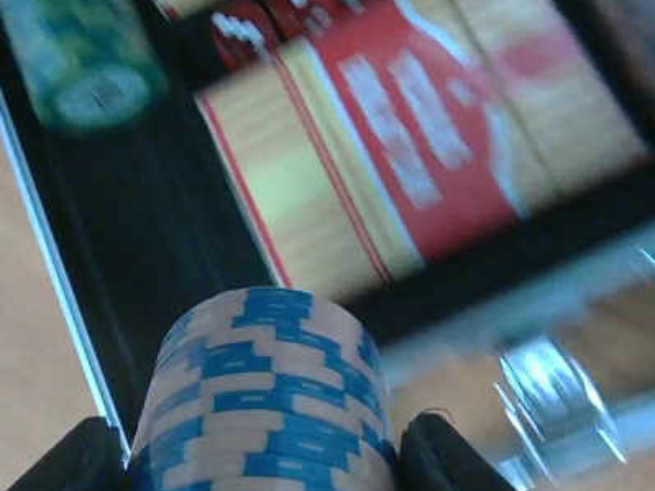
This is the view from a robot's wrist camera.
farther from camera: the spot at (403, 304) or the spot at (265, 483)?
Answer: Measured from the camera, the farther of the spot at (403, 304) and the spot at (265, 483) is the spot at (403, 304).
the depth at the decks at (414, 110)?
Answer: The camera depth at the decks at (414, 110) is 16.3 cm.
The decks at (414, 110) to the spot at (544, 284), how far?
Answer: The actual distance between the decks at (414, 110) and the spot at (544, 284) is close to 5.2 cm.
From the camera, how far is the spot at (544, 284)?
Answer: By my estimate, the spot at (544, 284) is 14.9 cm from the camera.
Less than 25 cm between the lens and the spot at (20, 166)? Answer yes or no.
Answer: Yes.
